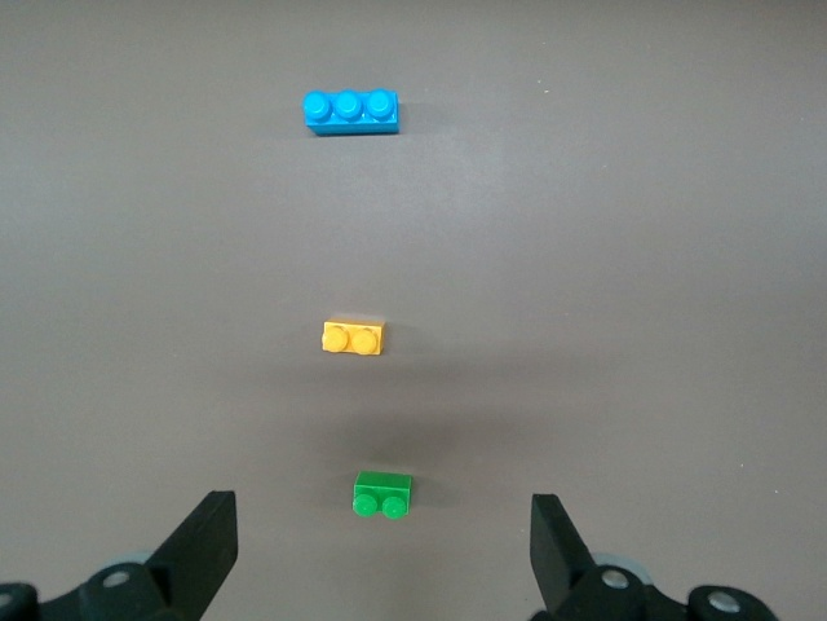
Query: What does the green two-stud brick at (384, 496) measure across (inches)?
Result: 1.8 in
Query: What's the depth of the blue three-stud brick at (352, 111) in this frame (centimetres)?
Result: 50.5 cm
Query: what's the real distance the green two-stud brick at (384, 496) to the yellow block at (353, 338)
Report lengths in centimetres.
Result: 18.3 cm
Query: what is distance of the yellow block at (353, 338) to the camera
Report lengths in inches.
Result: 20.8 in
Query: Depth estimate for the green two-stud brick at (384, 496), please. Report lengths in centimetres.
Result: 55.9 cm
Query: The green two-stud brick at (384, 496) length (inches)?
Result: 2.6 in
